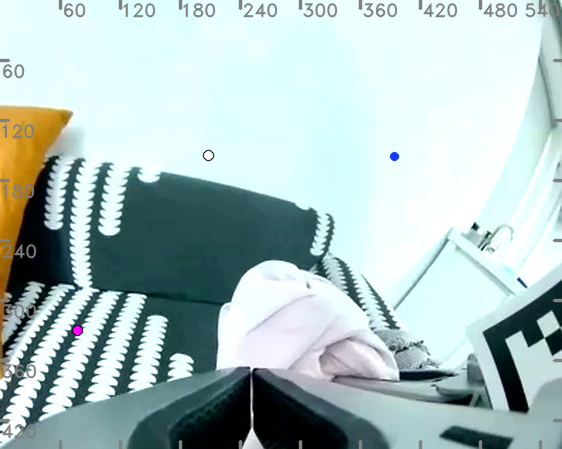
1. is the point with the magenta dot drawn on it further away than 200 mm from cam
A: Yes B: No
A
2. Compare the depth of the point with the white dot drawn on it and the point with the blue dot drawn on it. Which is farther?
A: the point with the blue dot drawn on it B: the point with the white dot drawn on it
A
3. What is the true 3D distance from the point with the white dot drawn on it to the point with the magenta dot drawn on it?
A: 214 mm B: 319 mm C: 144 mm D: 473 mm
D
